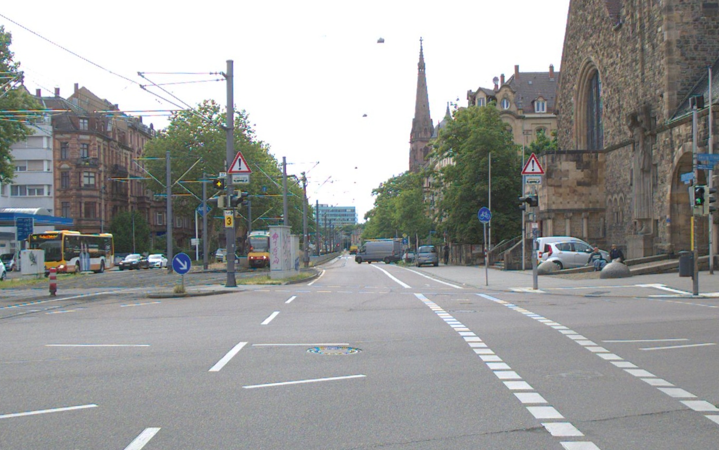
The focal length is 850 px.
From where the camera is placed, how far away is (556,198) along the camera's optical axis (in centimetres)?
5147

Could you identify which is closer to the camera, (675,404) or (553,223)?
(675,404)

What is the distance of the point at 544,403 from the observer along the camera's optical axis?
25.9 ft

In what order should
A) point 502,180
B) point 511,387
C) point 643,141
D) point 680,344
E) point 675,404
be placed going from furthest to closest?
1. point 502,180
2. point 643,141
3. point 680,344
4. point 511,387
5. point 675,404

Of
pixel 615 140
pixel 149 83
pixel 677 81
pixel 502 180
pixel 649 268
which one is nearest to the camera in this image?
pixel 149 83

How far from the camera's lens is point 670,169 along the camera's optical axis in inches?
1614

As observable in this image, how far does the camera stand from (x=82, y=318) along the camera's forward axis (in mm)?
17649

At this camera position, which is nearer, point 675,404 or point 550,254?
point 675,404

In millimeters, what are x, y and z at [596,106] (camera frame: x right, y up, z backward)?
(15550, 7361, -55235)

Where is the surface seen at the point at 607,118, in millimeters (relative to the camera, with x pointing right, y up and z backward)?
(14900, 6120, -50573)

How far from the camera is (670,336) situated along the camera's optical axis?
44.0ft

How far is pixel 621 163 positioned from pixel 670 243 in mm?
8499

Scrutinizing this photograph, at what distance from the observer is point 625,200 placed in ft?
157

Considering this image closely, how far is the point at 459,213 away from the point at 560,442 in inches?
2379

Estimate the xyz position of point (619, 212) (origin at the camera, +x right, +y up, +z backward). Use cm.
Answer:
(1545, 72, -4998)

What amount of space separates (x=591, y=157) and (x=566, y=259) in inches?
410

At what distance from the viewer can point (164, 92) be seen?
29.6 metres

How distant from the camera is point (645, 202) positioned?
43.8 m

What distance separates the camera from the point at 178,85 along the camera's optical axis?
3071 centimetres

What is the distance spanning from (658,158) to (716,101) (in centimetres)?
701

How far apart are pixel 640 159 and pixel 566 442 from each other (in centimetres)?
3992

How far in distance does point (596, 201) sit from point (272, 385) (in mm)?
45296

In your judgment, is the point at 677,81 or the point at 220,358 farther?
the point at 677,81
